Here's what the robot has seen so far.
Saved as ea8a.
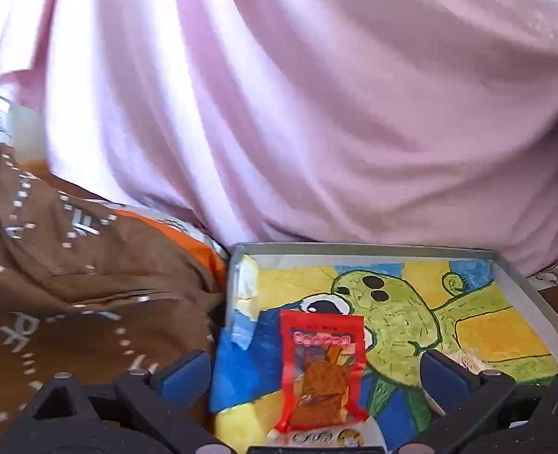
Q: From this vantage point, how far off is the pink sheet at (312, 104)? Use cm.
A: 38 cm
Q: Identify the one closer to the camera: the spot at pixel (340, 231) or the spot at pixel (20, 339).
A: The spot at pixel (20, 339)
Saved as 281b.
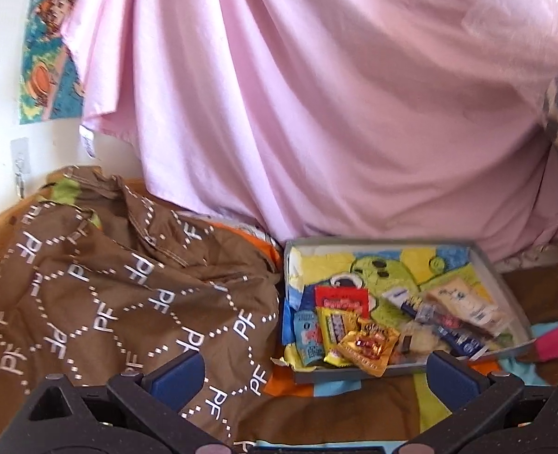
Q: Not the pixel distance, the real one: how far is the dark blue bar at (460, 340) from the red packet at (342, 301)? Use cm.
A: 18 cm
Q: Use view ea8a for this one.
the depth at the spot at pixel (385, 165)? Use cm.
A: 38 cm
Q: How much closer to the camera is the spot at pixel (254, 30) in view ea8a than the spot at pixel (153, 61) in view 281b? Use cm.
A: 12 cm
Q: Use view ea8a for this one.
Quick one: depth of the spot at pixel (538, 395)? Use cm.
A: 7 cm
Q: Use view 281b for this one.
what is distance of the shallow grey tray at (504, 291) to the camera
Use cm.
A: 46 cm
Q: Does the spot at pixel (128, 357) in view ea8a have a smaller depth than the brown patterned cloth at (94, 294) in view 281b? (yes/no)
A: Yes
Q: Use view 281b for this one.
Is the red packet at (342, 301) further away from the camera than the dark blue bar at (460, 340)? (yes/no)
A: Yes
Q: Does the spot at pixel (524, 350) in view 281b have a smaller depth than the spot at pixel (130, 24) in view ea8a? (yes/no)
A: No
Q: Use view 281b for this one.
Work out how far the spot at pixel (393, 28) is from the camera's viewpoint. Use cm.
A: 47 cm
